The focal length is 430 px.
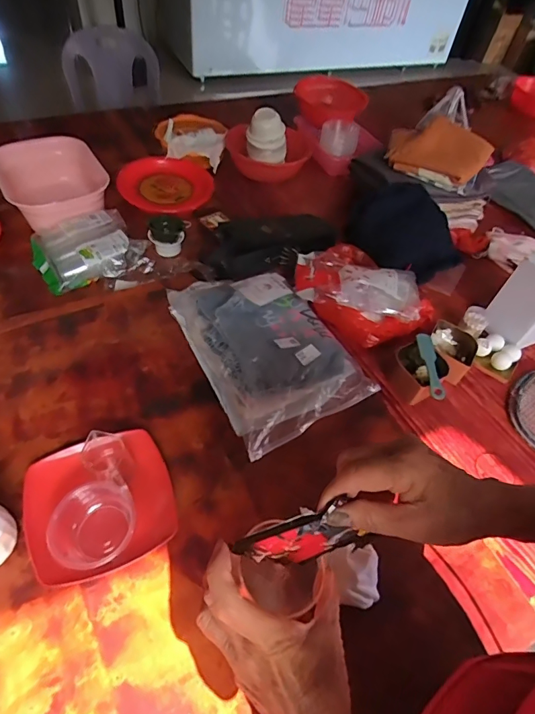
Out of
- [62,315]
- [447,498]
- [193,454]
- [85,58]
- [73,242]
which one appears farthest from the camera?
[85,58]

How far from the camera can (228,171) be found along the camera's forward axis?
121.2cm

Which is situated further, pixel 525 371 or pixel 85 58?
pixel 85 58

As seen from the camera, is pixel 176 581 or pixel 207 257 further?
pixel 207 257

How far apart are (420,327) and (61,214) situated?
34.38 inches

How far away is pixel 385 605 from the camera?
0.61 meters

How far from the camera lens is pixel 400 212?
1.01 meters

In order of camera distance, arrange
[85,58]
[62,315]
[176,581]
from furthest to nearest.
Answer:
1. [85,58]
2. [62,315]
3. [176,581]

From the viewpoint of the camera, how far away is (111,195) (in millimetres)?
1094

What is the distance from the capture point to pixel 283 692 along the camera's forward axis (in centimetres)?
26.9

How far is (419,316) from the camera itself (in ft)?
3.02

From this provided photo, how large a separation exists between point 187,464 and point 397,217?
739mm

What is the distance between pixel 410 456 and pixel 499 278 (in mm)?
1043

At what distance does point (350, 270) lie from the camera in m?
0.93

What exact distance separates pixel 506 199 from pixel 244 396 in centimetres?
105.5

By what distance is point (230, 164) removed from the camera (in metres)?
1.22

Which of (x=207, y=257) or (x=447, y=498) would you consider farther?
(x=207, y=257)

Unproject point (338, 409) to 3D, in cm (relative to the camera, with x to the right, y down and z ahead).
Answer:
(13.2, 9.7, 79.9)

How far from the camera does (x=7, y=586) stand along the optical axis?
0.59 metres

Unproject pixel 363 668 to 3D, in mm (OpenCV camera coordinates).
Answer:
(129, 420, 579)

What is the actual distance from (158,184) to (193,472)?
0.81m

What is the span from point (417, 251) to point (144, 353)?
2.300 ft

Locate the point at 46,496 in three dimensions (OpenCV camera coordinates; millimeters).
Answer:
(-328, 206, 635)
